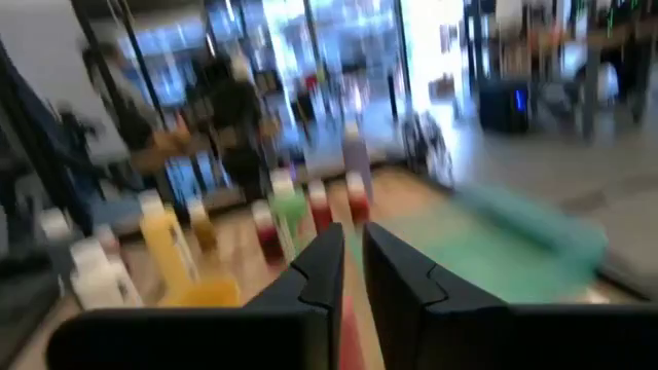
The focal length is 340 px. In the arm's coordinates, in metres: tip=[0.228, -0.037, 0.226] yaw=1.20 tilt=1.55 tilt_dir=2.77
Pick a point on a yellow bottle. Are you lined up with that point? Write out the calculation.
Yellow bottle: pixel (160, 226)
Spot straight below the gripper: below the picture
Gap right in the picture: about -0.277 m
Gap up in the picture: about 0.318 m
Picture right, in the arm's axes = (cos(yaw), sin(yaw)) = (cos(1.20), sin(1.20)) = (0.362, 0.932)
Picture up, in the arm's axes = (-sin(yaw), cos(yaw)) = (-0.932, 0.362)
Move = gap right * picture right + gap up * picture up = -0.277 * (0.362, 0.932) + 0.318 * (-0.932, 0.362) = (-0.397, -0.143) m
Goal = tip + move = (0.228, -0.037) + (-0.397, -0.143) = (-0.169, -0.180) m
Length of the move = sqrt((-0.397)^2 + (-0.143)^2) = 0.422 m
Lined up (within 0.02 m)? 0.422 >= 0.02, so no
